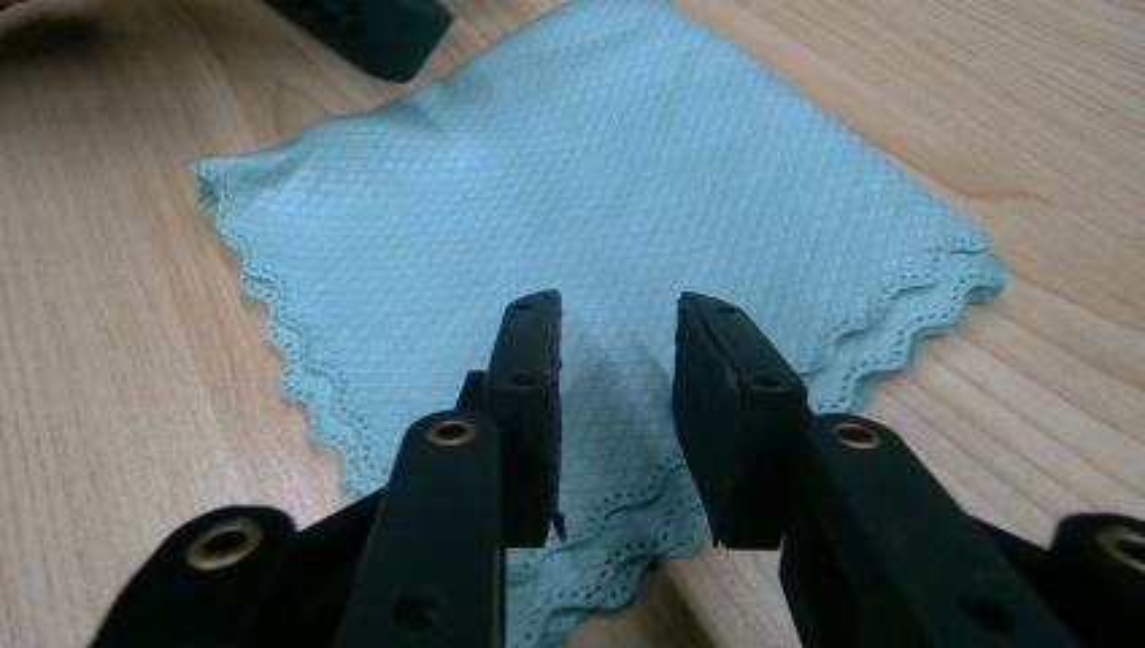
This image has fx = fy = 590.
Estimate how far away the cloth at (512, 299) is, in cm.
13.7
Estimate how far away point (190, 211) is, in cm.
14.6
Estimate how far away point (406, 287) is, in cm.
13.0
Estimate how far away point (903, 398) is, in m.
0.111
